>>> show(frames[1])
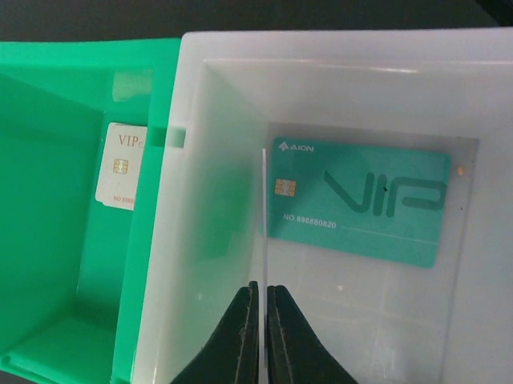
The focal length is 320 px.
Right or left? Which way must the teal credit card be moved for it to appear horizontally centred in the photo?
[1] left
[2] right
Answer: 1
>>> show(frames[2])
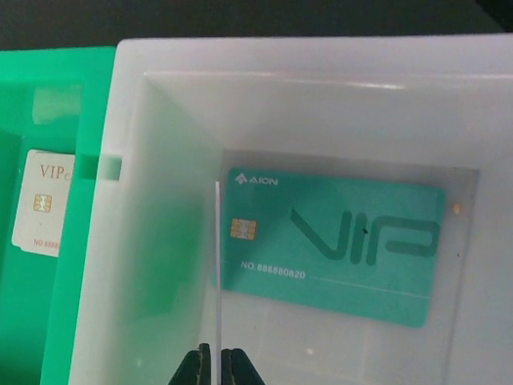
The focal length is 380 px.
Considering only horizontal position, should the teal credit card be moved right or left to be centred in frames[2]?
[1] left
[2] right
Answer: 1
